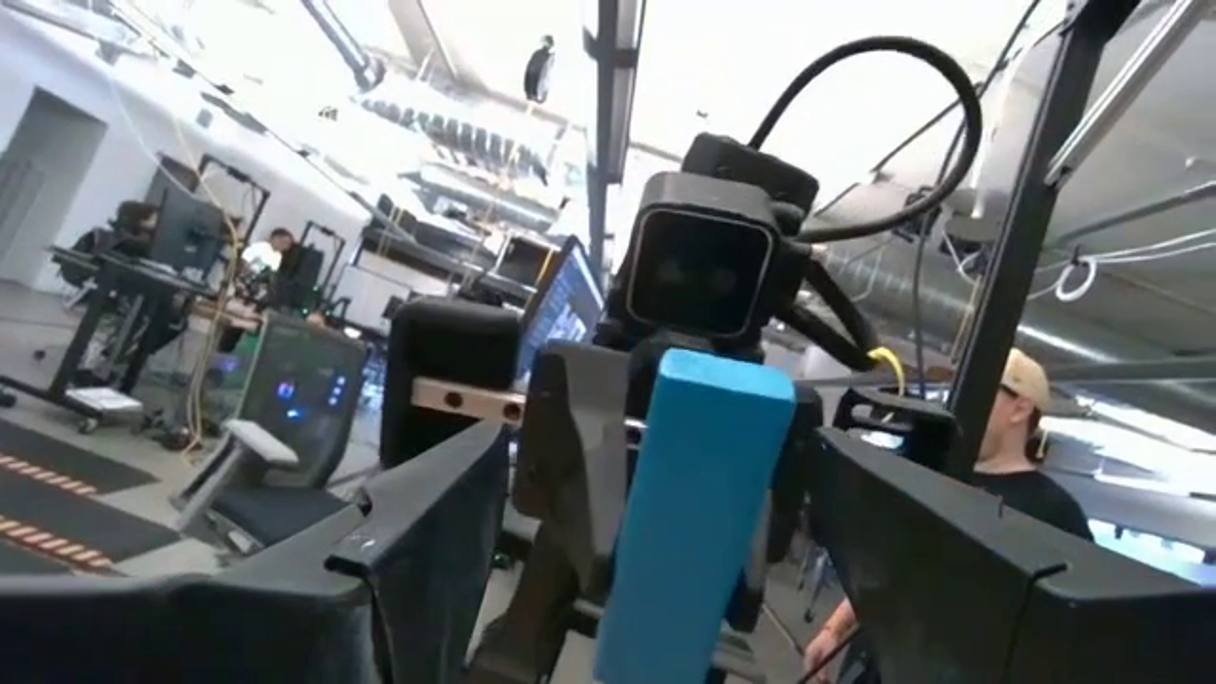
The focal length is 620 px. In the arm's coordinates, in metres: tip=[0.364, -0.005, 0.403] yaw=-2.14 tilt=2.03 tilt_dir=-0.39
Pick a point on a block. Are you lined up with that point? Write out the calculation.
Block: at (694, 504)
Where the gripper would land if lowered vertically: (669, 455)
Error right in the image ≈ 0.008 m
Error up in the image ≈ 0.008 m, after correcting for the viewing angle (in raw pixels, the point is below the landing spot)
Image right, in the arm's axes = (cos(yaw), sin(yaw)) = (cos(-2.14), sin(-2.14)) = (-0.539, -0.842)
Image up, in the arm's axes = (-sin(yaw), cos(yaw)) = (0.842, -0.539)
Move = error right × image right + error up × image up = 0.008 × (-0.539, -0.842) + 0.008 × (0.842, -0.539) = (0.002, -0.011) m
Target = tip + move = (0.364, -0.005) + (0.002, -0.011) = (0.366, -0.016) m
Distance to move = √(0.002² + (-0.011)²) = 0.011 m
Lined up (within 0.02 m)? 0.011 < 0.02, so yes
